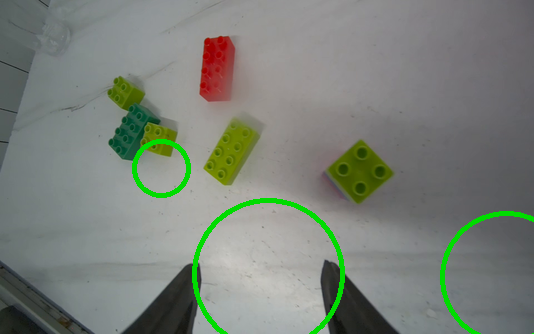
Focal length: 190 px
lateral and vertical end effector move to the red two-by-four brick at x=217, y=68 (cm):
left 5.0; up 8.6
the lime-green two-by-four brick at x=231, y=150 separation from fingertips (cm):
12.9
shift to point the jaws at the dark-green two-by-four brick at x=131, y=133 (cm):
left 16.5; up 1.7
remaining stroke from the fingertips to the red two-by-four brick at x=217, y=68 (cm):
17.4
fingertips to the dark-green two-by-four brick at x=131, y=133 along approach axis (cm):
16.7
